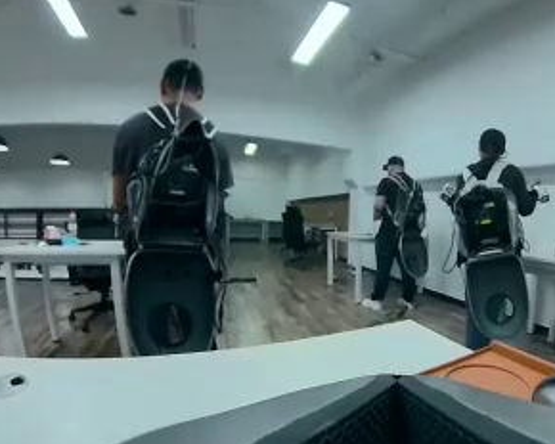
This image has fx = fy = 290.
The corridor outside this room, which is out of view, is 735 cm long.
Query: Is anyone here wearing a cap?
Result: Yes, one of the people in the background has a dark cap on.
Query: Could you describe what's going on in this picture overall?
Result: Three people wearing bulky backpack-style gear stand in a bright room with white walls and a wood-look floor. White tables and dark office chairs are spread around, and a white tabletop with an orange object on it fills the foreground.
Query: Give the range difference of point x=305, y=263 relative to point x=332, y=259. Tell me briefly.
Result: Close to 1.33 m.
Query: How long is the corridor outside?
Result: 735 cm
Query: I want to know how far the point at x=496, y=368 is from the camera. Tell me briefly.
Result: 0.21 m from the camera.
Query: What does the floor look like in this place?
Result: It is a brownish-grey floor that looks like wooden planks.
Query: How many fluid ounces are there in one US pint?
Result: 16 US fluid ounces
